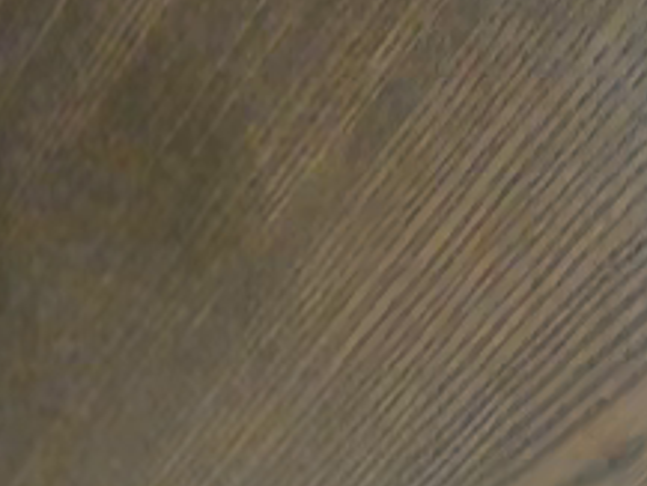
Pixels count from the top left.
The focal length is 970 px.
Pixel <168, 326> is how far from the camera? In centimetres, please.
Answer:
21.6 cm
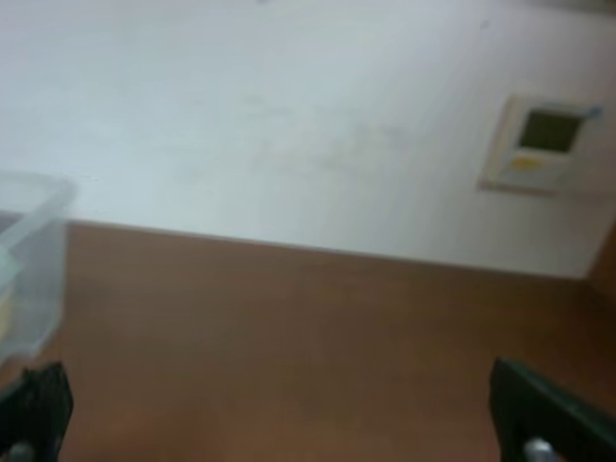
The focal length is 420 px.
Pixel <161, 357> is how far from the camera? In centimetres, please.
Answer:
37.4 cm
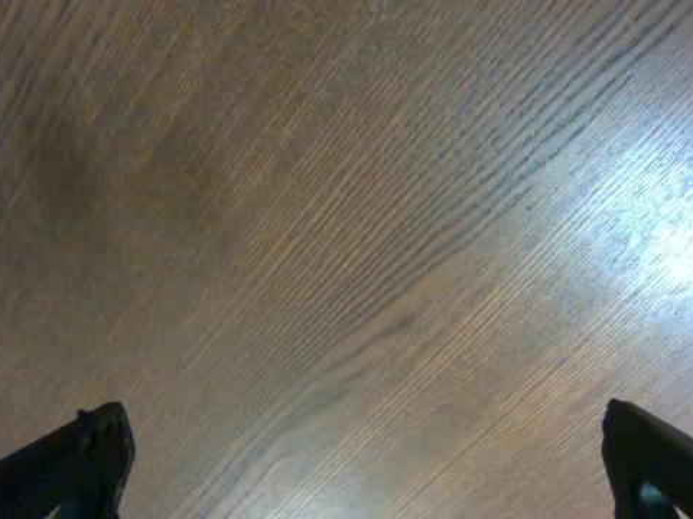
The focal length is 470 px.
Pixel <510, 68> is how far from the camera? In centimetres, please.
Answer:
18.4 cm
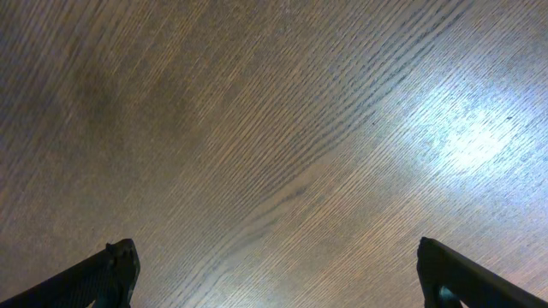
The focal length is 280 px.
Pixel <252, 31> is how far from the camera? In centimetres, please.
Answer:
18.2 cm
